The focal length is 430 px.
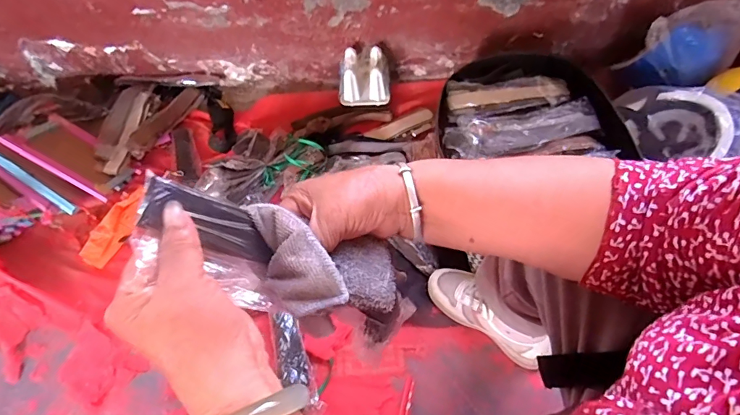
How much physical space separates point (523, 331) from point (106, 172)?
0.928 m

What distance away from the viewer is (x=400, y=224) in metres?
0.338

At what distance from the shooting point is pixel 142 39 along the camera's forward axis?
3.439ft

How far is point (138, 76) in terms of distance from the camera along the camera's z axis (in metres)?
1.137

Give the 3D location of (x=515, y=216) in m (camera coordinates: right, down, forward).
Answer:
(0.107, 0.007, 0.316)

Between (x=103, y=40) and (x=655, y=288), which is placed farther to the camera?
(x=103, y=40)

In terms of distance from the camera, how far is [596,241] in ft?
1.035

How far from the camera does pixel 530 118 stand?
88.4cm

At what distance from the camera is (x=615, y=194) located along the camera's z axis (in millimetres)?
308

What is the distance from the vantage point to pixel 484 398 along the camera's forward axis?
0.751 m

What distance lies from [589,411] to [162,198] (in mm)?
280

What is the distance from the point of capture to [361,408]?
2.445ft

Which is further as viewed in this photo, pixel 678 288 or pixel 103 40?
pixel 103 40

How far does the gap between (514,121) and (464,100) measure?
0.368 feet

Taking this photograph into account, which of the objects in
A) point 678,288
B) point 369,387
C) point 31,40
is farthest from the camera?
point 31,40

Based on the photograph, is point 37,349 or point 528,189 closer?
point 528,189

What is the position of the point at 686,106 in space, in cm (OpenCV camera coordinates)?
(63.4, -20.3, 85.7)

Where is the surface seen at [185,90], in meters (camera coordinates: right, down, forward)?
(-0.497, -0.318, 1.153)

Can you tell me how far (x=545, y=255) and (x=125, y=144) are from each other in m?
0.992

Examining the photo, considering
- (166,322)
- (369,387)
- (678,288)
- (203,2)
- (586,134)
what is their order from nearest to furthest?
(166,322) → (678,288) → (369,387) → (586,134) → (203,2)

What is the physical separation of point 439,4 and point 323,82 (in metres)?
0.367

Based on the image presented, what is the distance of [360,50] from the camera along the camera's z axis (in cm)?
107.3

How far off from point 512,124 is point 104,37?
97.9 cm
